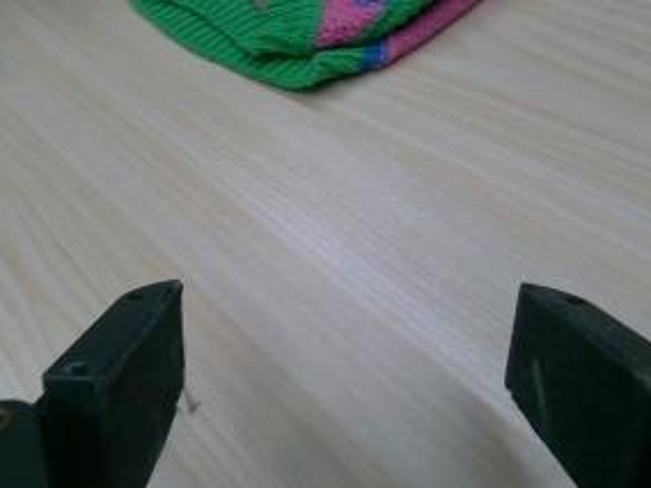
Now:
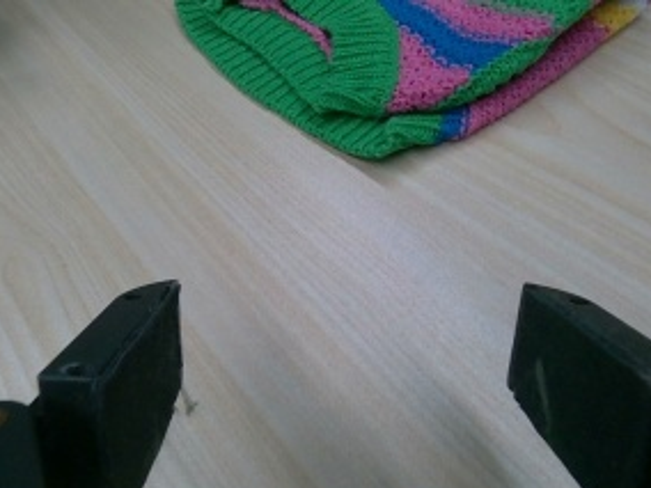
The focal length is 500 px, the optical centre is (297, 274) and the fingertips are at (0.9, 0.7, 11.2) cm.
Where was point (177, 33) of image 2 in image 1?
[127, 7]
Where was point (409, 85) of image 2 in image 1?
[331, 22]
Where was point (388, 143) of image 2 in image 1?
[316, 71]
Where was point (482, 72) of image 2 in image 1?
[393, 3]
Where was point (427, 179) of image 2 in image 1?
[356, 103]
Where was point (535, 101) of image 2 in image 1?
[446, 32]
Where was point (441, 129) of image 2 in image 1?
[363, 58]
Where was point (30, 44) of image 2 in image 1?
out of view
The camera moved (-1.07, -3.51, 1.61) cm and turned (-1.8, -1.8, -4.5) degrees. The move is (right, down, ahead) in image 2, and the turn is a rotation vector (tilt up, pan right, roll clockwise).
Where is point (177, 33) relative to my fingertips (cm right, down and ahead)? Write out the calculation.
Match in image 1: (127, 7)
Lens distortion: small
Without the rotation = (127, 7) rotated by (1.8, 1.8, 4.5) degrees = (164, -23)
Parallax in y = -23 - 33 = -56 px
Pixels from centre = -23 - 274 = -297 px
Depth = (focal length * move down - pixels from centre * move ahead) / parallax = (500 * (-3.51) - (-297) * 1.61) / (-56) = (-1755 - (-478.17)) / (-56) = -1276.83 / (-56) = 22.8 cm
Right of the camera = (x - centre x) * depth / focal length = (177 - 297) * 22.8 / 500 = -5.5 cm
Down from the camera = (y - centre y) * depth / focal length = (33 - 274) * 22.8 / 500 = -11.0 cm
From the fingertips = (right, down, depth) - fingertips = (-5.5, -11.0, 22.8) - (0.9, 0.7, 11.2) = (-6.4, -11.7, 11.6) cm
If I closed now, would that point be between the fingertips? no
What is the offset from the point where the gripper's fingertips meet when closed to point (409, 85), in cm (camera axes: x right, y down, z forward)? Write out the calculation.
Match in image 1: (331, 22)
Lens distortion: small
Without the rotation = (331, 22) rotated by (1.8, 1.8, 4.5) degrees = (368, 5)
Parallax in y = 5 - 85 = -80 px
Pixels from centre = 5 - 274 = -269 px
Depth = (focal length * move down - pixels from centre * move ahead) / parallax = (500 * (-3.51) - (-269) * 1.61) / (-80) = (-1755 - (-433.09)) / (-80) = -1321.91 / (-80) = 16.5 cm
Right of the camera = (x - centre x) * depth / focal length = (409 - 297) * 16.5 / 500 = 3.7 cm
Down from the camera = (y - centre y) * depth / focal length = (85 - 274) * 16.5 / 500 = -6.2 cm
From the fingertips = (right, down, depth) - fingertips = (3.7, -6.2, 16.5) - (0.9, 0.7, 11.2) = (2.8, -6.9, 5.3) cm
If I closed now, would that point be between the fingertips? no
